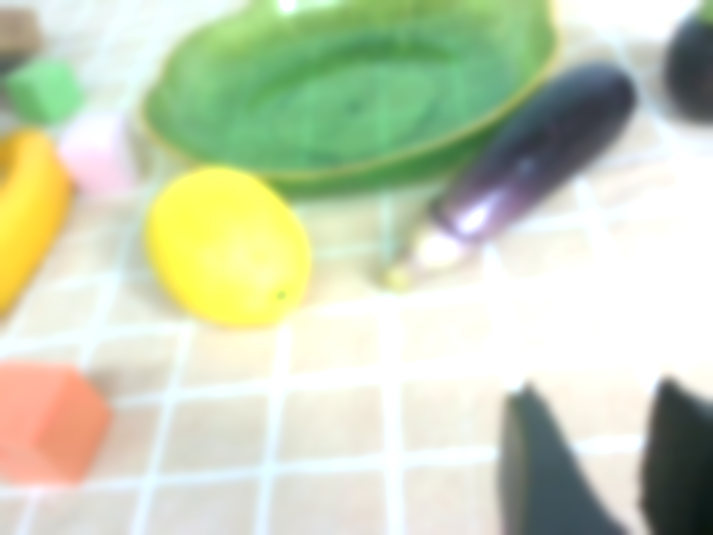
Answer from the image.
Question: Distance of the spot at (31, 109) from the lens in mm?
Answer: approx. 498 mm

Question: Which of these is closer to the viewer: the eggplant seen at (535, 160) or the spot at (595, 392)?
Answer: the spot at (595, 392)

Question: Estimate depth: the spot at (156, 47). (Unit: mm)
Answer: approx. 570 mm

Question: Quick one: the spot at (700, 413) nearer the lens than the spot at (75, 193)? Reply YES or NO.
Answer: YES

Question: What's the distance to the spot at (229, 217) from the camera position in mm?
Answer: approx. 277 mm

